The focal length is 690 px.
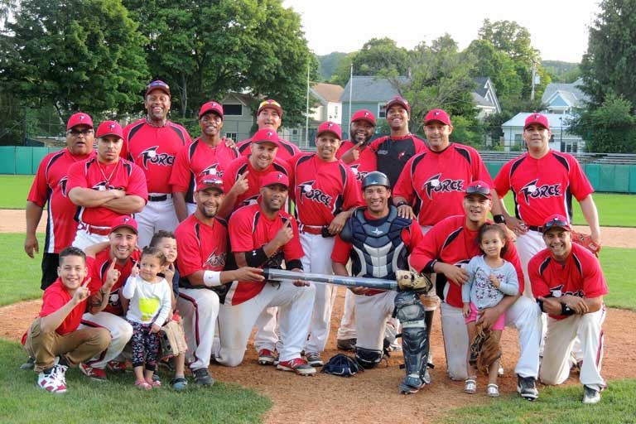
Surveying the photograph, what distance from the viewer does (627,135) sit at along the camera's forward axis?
4256cm

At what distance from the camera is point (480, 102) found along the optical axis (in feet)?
227

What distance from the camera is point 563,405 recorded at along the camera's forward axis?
16.4ft

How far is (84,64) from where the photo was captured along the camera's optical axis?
40062mm

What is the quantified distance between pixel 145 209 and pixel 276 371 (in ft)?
7.01

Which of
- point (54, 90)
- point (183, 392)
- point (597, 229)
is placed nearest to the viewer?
point (183, 392)

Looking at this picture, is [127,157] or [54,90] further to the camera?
[54,90]

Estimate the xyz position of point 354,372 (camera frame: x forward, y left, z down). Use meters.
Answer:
(5.92, -0.32, 1.38)

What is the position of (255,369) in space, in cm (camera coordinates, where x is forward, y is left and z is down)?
(602, 55, 139)

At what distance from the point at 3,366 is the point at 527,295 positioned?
4.64 m

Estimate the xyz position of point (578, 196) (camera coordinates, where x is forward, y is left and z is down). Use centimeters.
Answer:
(632, -240, -14)

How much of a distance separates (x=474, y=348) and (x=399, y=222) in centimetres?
129

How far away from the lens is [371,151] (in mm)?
7234

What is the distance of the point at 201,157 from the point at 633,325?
517 cm

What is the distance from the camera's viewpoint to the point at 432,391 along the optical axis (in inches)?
215

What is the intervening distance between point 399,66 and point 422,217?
53.4m

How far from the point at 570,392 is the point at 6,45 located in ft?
134

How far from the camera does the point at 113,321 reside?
17.5 ft

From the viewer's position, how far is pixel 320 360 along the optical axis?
625cm

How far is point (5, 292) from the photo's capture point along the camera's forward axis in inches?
338

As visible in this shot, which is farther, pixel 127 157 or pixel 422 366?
pixel 127 157

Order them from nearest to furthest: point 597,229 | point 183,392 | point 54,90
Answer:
point 183,392 < point 597,229 < point 54,90
